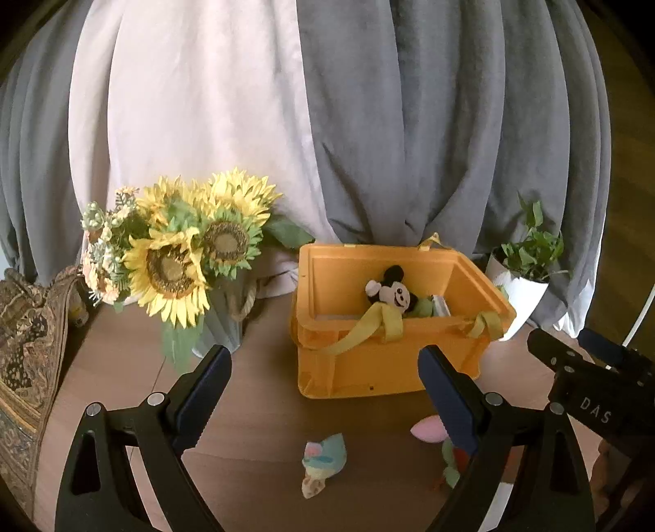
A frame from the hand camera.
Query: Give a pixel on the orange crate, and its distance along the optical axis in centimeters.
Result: (369, 368), 29.5 cm
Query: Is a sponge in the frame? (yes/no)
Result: no
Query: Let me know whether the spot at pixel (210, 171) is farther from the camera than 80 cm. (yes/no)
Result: no
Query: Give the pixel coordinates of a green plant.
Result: (524, 278)
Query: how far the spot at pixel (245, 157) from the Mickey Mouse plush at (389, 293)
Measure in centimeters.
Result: 30.5 cm
